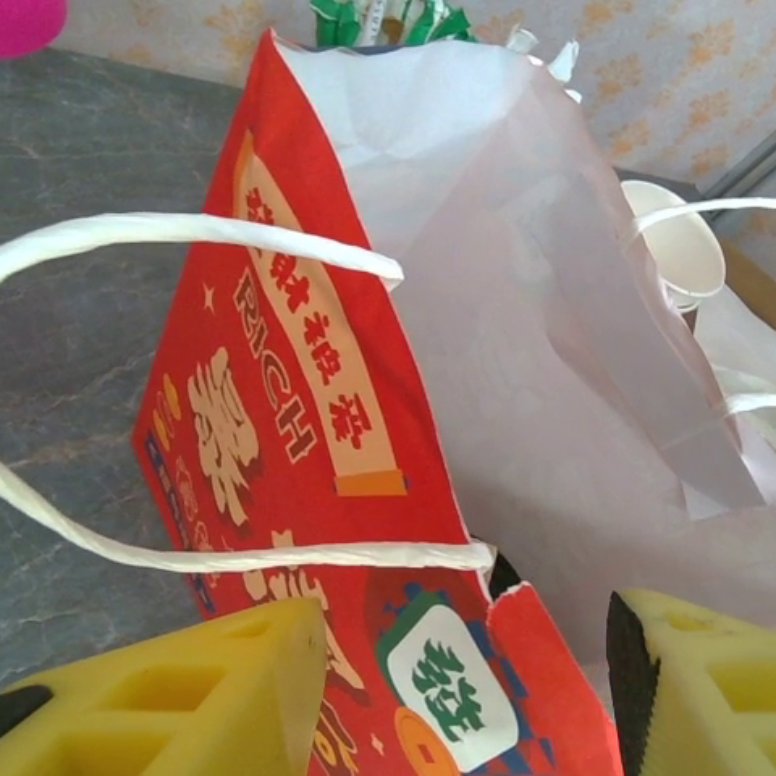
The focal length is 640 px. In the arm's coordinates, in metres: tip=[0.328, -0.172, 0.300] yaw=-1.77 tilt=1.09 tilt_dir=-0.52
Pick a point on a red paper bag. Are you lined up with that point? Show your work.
Red paper bag: at (286, 432)
Spot straight below the gripper: (170, 729)
Error right in the picture ≈ -0.011 m, after correcting for the viewing angle (in raw pixels, the point is right of the landing spot)
Error up in the picture ≈ 0.067 m
Picture right, in the arm's axes = (cos(yaw), sin(yaw)) = (cos(-1.77), sin(-1.77)) = (-0.198, -0.980)
Picture up, in the arm's axes = (-sin(yaw), cos(yaw)) = (0.980, -0.198)
Move = error right * picture right + error up * picture up = -0.011 * (-0.198, -0.980) + 0.067 * (0.980, -0.198) = (0.068, -0.002) m
New position = tip + move = (0.328, -0.172) + (0.068, -0.002) = (0.396, -0.174) m
Distance to move = sqrt(0.068^2 + (-0.002)^2) = 0.068 m
Lined up (within 0.02 m)? 0.068 >= 0.02, so no
